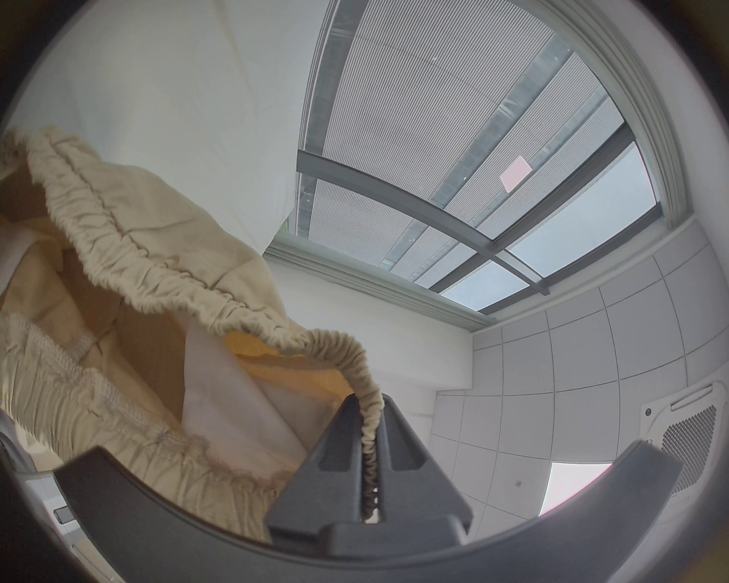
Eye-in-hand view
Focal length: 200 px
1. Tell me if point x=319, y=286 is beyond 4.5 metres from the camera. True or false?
false
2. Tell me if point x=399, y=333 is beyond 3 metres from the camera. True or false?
false
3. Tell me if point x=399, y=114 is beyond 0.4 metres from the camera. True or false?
true
